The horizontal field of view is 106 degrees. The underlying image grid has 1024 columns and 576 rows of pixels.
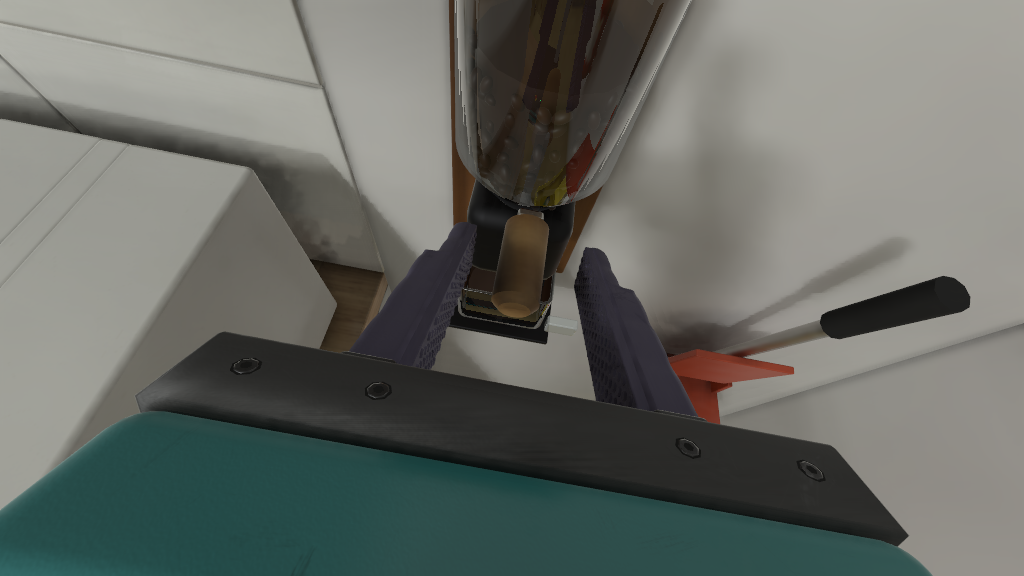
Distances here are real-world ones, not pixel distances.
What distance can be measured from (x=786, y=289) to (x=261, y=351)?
0.559 metres

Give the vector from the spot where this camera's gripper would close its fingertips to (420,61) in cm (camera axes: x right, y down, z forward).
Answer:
(-7.7, -15.4, 8.6)

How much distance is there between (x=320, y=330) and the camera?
1.636 feet

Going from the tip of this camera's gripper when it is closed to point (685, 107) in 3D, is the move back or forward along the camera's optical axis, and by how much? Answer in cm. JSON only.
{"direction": "forward", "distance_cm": 8.7}

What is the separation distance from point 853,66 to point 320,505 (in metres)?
0.363

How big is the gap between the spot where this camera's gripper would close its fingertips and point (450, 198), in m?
0.243

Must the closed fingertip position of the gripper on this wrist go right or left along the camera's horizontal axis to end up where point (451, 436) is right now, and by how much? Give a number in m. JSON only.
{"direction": "left", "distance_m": 0.018}

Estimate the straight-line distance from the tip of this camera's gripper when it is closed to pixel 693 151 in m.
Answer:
0.211

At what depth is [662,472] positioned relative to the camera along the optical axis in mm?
67

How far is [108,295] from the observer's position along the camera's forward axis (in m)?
0.253

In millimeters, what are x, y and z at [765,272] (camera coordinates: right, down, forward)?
(296, -18, 456)

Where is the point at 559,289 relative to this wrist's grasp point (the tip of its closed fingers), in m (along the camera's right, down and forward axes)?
(0.060, 0.019, 0.354)

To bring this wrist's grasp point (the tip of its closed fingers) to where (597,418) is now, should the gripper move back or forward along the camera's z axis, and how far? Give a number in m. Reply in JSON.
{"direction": "back", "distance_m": 0.132}

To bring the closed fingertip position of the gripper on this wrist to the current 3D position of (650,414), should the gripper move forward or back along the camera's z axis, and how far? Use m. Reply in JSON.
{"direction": "back", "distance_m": 0.128}

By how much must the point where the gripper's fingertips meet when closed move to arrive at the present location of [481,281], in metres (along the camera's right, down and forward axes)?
(-0.042, 0.010, 0.224)

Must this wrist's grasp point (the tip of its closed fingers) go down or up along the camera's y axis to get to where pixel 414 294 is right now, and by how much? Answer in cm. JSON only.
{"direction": "down", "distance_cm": 1.9}

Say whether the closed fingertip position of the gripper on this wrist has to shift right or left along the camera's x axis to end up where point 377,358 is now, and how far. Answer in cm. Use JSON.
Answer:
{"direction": "left", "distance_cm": 4.0}

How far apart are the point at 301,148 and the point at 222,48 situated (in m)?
0.096

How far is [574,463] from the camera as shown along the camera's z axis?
0.065 metres

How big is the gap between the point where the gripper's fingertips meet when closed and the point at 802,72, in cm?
23.2
